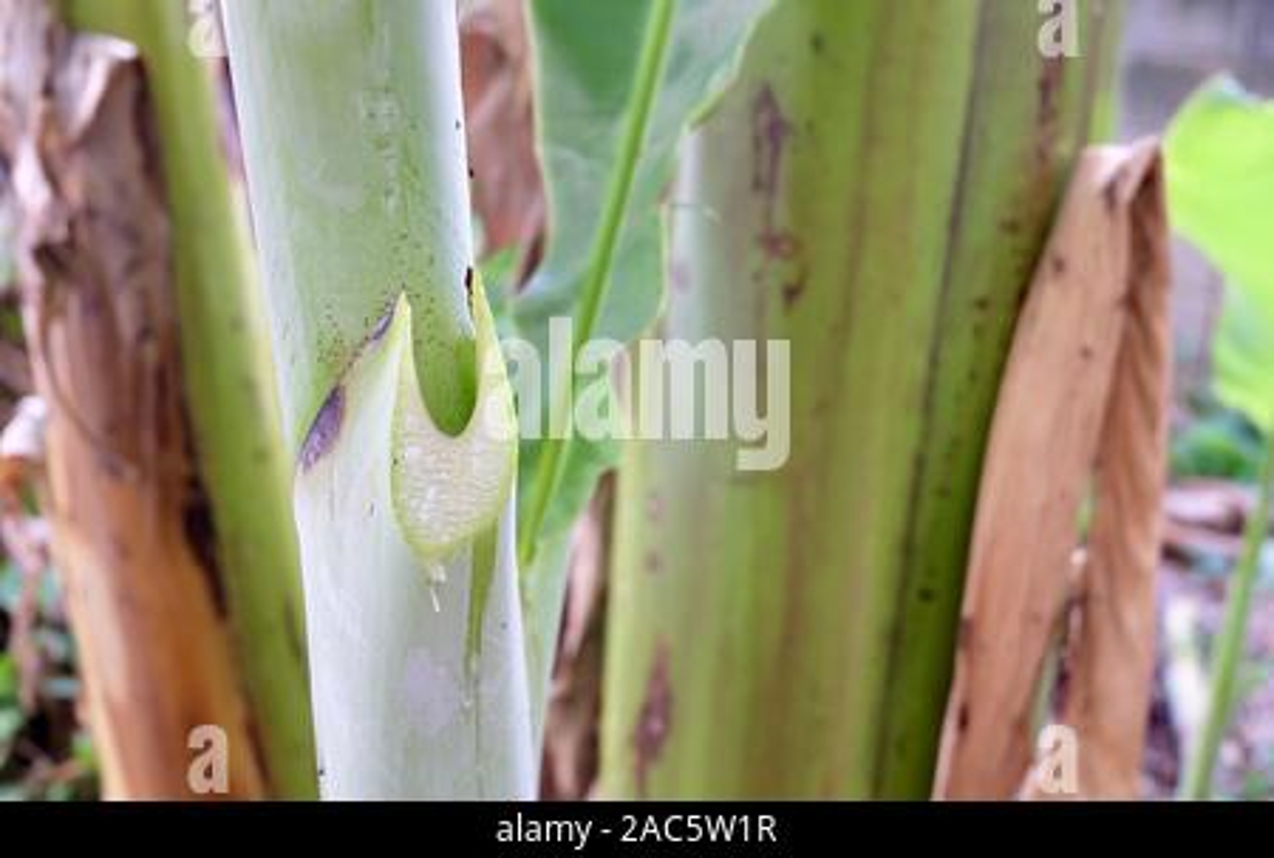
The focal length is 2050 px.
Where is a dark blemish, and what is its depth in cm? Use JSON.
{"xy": [652, 720], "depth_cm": 85.1}
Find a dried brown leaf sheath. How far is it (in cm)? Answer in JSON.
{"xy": [1046, 488], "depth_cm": 78.7}
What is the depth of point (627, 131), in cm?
70.3
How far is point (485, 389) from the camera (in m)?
0.546
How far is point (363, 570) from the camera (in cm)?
55.8
